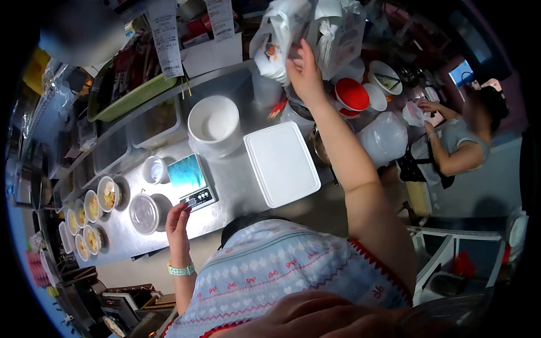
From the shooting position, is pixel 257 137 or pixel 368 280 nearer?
pixel 368 280

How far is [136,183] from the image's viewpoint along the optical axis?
628mm

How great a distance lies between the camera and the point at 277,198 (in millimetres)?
550

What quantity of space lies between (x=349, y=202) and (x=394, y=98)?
97.2 centimetres

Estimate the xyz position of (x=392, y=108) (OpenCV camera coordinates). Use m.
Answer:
(0.774, -0.392, 0.832)

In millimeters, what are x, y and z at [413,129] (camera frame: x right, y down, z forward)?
(947, -270, 821)

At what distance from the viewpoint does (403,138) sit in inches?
19.86

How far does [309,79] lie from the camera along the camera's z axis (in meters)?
0.305

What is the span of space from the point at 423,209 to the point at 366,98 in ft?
5.477

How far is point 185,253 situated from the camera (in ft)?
1.211

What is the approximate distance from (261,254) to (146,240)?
64.9cm

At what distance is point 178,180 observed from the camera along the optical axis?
61.4 centimetres

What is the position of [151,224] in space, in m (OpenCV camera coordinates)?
(-0.460, 0.211, 0.540)

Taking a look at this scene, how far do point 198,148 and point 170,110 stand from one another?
27.1 centimetres

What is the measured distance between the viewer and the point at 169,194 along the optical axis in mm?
616

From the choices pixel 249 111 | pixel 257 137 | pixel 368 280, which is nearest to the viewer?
pixel 368 280

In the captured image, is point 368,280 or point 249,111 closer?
point 368,280

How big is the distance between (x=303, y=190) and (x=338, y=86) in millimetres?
454

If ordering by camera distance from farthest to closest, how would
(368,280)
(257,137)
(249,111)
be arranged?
(249,111), (257,137), (368,280)

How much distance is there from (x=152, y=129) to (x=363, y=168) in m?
0.842

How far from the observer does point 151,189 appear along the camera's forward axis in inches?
24.36

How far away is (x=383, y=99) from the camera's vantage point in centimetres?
72.0
